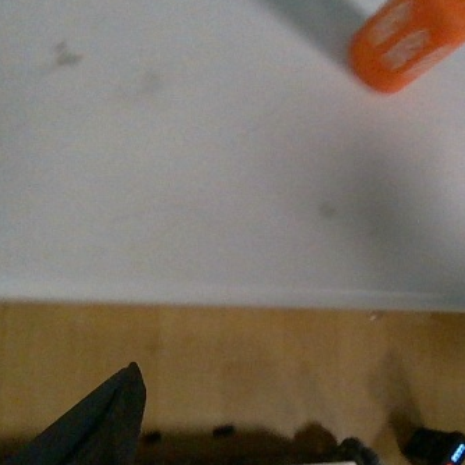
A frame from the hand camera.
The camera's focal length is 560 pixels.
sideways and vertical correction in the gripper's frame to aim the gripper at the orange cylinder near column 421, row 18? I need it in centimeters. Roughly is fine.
5 to the right, 3 up
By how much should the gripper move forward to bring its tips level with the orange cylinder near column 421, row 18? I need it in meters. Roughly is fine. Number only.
0.22
